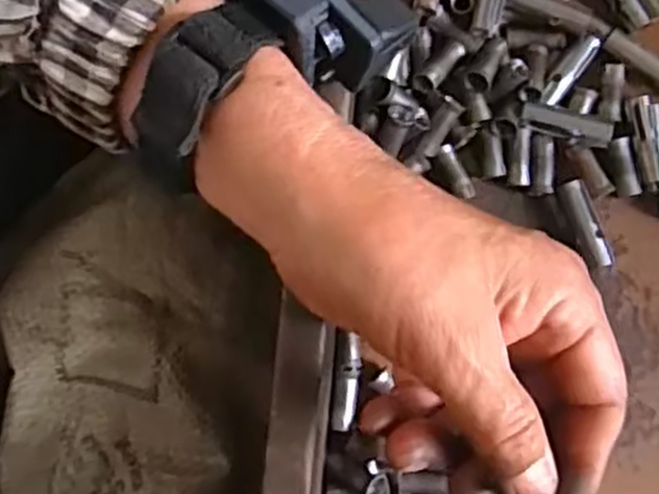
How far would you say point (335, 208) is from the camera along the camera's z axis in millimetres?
224

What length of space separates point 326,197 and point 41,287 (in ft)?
0.577

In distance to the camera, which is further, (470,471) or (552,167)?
(552,167)

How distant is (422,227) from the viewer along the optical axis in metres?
0.221

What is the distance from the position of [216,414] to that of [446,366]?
0.499 feet

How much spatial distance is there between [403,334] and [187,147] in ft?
0.270

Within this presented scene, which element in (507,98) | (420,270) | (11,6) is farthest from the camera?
(507,98)

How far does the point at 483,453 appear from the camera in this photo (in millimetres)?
227

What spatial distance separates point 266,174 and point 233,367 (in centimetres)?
13.6

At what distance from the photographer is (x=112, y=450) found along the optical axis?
1.143 feet

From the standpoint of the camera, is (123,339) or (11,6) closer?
(11,6)

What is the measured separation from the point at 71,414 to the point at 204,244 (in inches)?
3.52

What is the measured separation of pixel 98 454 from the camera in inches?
13.70

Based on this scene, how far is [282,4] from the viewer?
0.811 ft

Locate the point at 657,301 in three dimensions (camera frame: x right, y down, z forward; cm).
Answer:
(13.6, 2.3, 32.7)

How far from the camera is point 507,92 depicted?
12.67 inches

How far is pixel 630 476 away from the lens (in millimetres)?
327

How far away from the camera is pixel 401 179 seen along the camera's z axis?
227mm

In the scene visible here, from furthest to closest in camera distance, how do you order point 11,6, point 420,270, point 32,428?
point 32,428, point 11,6, point 420,270

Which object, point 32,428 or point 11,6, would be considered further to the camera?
point 32,428

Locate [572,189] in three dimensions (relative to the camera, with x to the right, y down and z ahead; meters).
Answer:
(0.099, -0.023, 0.319)

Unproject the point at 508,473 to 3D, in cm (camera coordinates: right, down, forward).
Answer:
(5.0, 6.3, 22.8)

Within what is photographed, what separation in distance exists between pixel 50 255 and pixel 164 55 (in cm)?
14.8
